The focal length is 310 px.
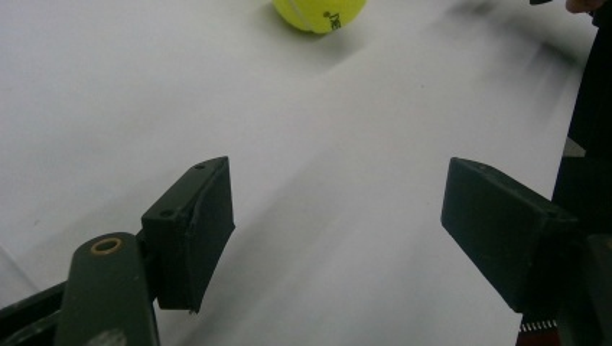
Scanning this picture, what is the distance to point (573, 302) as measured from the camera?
6.7 cm

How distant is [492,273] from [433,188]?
0.10 m

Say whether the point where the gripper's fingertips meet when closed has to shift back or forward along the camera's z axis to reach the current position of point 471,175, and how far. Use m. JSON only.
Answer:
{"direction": "back", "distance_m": 0.024}

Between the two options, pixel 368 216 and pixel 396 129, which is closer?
pixel 368 216

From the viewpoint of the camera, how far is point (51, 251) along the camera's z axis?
0.11 metres

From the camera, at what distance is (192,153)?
0.15m

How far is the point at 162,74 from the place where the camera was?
6.50 inches

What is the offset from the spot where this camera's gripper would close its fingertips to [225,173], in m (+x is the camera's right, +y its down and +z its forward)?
(-0.034, -0.007, -0.019)

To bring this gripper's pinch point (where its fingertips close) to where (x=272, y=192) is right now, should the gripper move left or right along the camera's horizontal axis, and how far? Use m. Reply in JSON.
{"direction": "left", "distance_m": 0.026}

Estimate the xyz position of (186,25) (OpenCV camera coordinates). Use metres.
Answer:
(-0.072, -0.090, 0.188)

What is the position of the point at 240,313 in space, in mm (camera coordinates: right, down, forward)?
(-25, 54, 121)

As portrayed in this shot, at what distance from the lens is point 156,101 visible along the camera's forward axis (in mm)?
156

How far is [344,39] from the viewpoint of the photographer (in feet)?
0.75

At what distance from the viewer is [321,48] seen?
0.706 ft

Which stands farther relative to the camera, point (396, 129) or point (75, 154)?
point (396, 129)

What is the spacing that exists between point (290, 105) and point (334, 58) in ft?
0.19

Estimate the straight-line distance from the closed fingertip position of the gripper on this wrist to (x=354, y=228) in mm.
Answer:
46

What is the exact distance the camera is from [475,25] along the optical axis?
1.001 ft

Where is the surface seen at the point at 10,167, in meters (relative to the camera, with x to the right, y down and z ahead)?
(-0.116, -0.002, 0.122)

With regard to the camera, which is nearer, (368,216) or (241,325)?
(241,325)

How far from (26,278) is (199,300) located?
0.256 feet

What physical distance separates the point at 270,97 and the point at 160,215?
12.5cm

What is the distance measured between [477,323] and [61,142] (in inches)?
8.03

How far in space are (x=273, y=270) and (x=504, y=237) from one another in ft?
0.29

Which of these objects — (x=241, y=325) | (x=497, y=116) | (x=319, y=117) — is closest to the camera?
(x=241, y=325)

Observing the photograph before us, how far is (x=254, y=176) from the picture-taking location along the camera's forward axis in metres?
0.15

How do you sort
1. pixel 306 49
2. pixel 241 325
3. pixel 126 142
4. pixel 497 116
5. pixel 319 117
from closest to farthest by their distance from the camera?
pixel 241 325
pixel 126 142
pixel 319 117
pixel 306 49
pixel 497 116
